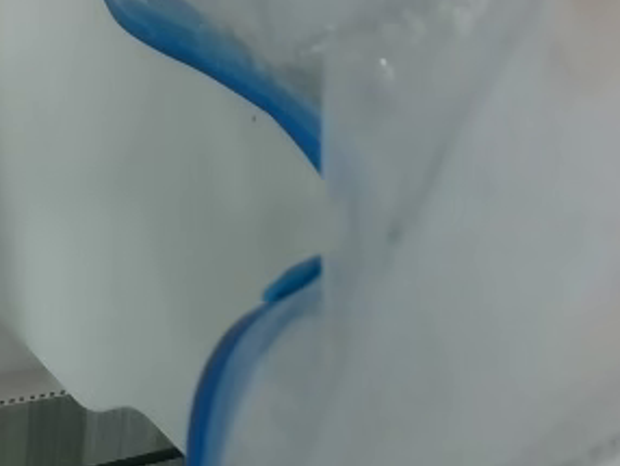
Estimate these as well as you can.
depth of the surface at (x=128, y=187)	477 mm.
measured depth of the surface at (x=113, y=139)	484 mm.
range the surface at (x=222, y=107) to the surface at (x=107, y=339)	127 mm.
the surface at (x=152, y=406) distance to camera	477 mm.
